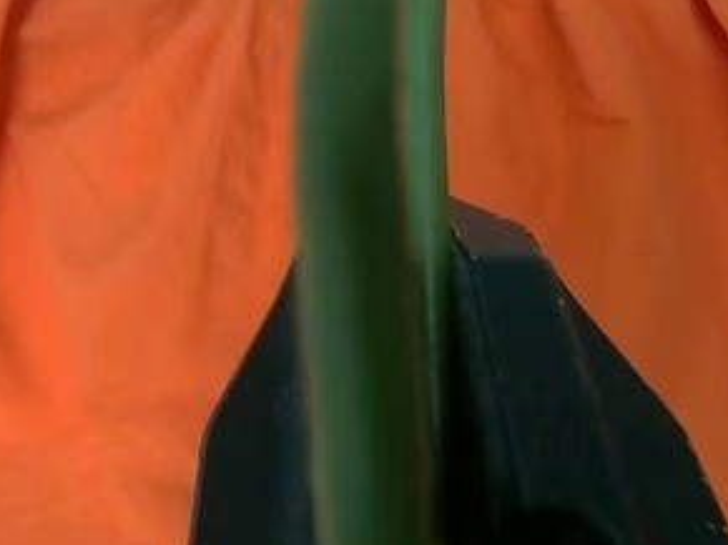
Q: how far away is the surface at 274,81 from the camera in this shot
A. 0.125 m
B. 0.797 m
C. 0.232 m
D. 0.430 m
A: C
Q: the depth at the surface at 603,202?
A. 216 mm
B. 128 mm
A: A
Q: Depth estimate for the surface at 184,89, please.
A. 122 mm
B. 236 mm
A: B
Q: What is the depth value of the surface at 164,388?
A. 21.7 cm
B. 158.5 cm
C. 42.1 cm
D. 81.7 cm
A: A
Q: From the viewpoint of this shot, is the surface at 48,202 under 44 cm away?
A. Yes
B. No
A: A
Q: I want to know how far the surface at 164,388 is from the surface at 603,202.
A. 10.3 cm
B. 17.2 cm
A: A
